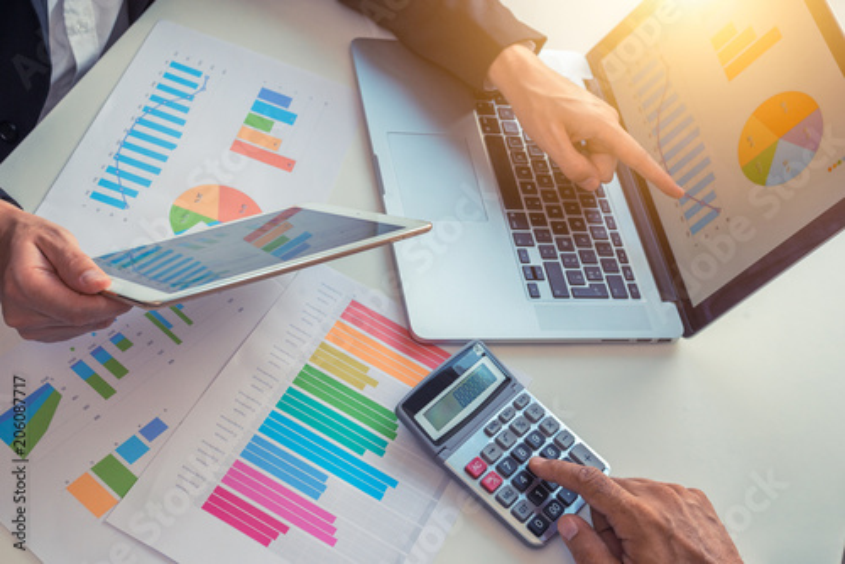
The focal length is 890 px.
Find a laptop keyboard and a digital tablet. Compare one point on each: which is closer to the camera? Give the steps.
Laptop keyboard: pixel (553, 216), depth ≈ 69.5 cm
Digital tablet: pixel (247, 252), depth ≈ 56.4 cm
Comparison: 56.4 < 69.5
Closer: digital tablet
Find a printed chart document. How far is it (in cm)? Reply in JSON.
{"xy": [200, 144], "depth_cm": 66.5}
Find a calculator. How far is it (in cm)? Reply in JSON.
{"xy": [496, 439], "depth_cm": 58.8}
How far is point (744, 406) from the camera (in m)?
0.654
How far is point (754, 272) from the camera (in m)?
0.606
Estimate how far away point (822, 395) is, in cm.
67.4
